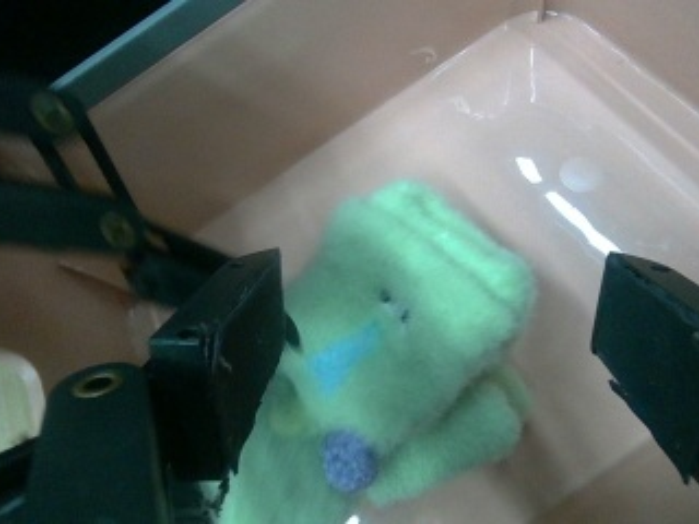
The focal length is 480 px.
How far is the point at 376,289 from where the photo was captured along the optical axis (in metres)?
0.15

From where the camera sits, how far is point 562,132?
187 millimetres

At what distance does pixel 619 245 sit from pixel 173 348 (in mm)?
157

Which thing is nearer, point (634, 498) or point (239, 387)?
point (239, 387)

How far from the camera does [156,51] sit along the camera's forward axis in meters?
0.16

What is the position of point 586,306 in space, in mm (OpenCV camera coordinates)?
(85, 16, 162)

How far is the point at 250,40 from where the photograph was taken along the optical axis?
6.76 inches

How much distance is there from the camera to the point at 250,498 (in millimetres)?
148

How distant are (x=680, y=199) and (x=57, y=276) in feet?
0.78

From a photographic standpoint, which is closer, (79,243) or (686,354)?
(686,354)

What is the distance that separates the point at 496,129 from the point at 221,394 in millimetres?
166

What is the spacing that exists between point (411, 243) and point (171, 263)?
0.07 m

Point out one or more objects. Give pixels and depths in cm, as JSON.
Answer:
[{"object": "green glove", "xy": [411, 328], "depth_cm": 13.7}]

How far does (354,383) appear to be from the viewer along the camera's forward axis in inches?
5.46

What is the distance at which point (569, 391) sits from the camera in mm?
155

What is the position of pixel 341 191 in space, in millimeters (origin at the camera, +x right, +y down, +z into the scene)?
(-3, -31, 210)

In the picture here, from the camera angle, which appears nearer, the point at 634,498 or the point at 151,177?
the point at 634,498

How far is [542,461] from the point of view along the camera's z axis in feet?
0.50
